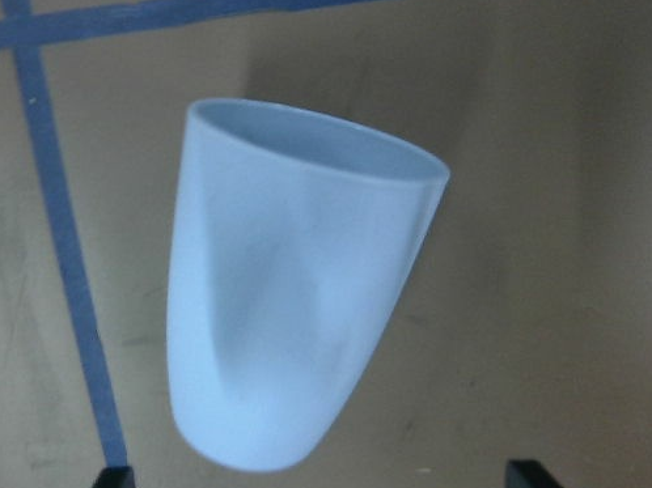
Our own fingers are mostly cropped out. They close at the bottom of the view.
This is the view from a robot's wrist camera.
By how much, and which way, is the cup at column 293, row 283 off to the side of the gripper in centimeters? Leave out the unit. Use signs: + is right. -0.5
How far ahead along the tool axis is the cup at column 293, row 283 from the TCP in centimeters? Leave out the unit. 2.8
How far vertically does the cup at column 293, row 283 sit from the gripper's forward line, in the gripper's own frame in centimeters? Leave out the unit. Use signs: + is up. +4.8
